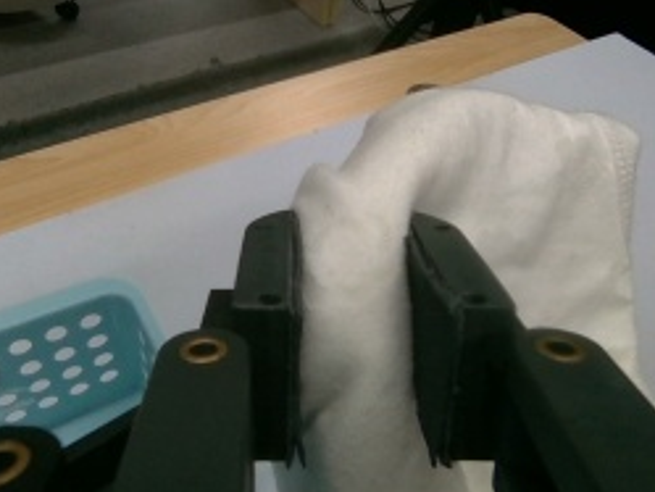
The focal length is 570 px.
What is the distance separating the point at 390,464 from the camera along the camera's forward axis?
0.09 meters

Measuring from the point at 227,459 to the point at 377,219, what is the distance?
0.174ft

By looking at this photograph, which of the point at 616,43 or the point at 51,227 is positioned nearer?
the point at 51,227

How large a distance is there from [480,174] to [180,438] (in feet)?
0.28

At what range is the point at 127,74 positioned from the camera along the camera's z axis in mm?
1438

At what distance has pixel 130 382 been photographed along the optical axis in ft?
0.94

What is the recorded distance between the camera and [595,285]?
0.14 meters

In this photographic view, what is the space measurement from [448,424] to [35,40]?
173.1 centimetres

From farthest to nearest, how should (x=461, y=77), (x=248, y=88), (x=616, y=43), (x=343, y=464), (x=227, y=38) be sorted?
1. (x=227, y=38)
2. (x=248, y=88)
3. (x=616, y=43)
4. (x=461, y=77)
5. (x=343, y=464)

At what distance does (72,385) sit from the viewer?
0.27 m

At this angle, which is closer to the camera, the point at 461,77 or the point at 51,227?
the point at 51,227

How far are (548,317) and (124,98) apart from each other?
1411 mm

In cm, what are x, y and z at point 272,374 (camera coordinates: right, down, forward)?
(-0.8, 1.8, 7.8)

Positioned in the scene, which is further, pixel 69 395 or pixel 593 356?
pixel 69 395

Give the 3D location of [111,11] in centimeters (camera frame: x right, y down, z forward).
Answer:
(-64.2, -69.8, 162.5)

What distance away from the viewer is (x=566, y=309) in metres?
0.14

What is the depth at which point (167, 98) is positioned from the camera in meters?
1.40

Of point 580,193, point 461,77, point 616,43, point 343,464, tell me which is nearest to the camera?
point 343,464

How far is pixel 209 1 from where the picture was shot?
1732mm

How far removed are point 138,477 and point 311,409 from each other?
0.04 metres

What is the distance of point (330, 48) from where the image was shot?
5.371ft

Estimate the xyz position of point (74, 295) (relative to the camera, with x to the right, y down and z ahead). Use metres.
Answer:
(-0.109, 0.021, 0.239)

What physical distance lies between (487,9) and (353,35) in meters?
0.41
